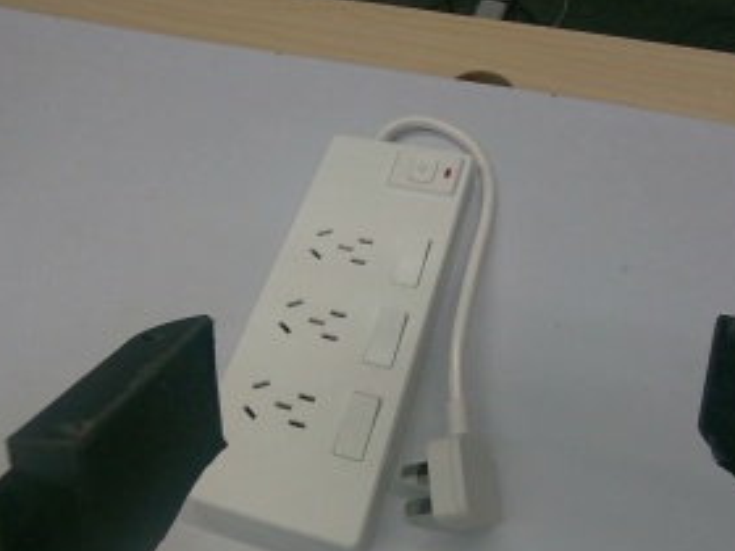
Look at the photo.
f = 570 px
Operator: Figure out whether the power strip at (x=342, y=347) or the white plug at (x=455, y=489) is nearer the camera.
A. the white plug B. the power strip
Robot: A
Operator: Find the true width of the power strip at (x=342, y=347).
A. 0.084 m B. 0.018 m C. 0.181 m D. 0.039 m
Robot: A
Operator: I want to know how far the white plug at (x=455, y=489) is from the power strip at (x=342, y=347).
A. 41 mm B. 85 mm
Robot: B
